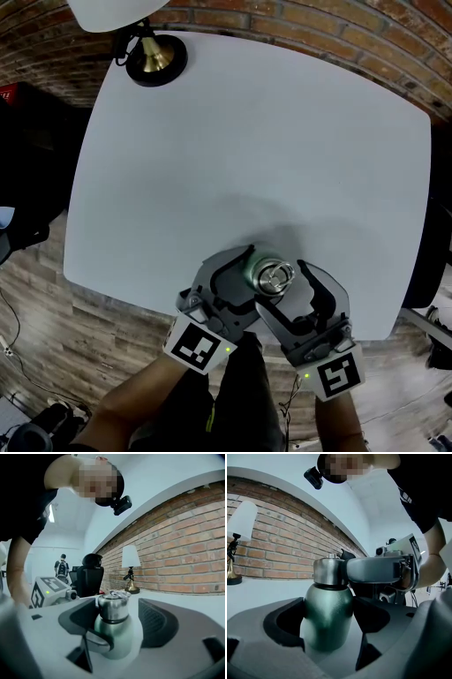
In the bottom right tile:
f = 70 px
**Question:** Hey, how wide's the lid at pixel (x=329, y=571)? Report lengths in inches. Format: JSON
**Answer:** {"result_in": 1.4}

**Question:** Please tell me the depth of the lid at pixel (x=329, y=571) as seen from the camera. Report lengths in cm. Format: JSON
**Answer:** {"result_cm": 8.0}

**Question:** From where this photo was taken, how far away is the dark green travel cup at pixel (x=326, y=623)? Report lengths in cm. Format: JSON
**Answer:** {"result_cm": 6.9}

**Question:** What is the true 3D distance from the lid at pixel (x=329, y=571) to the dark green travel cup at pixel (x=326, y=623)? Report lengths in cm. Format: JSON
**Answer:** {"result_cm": 6.7}

